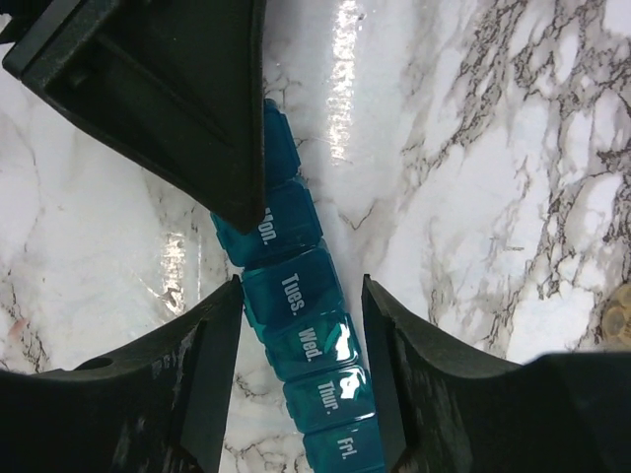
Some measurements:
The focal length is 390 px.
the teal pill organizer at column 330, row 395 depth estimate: 17 cm
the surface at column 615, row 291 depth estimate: 20 cm
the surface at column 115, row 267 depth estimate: 18 cm
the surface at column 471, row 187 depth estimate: 18 cm
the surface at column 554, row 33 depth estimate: 17 cm
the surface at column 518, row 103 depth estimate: 18 cm
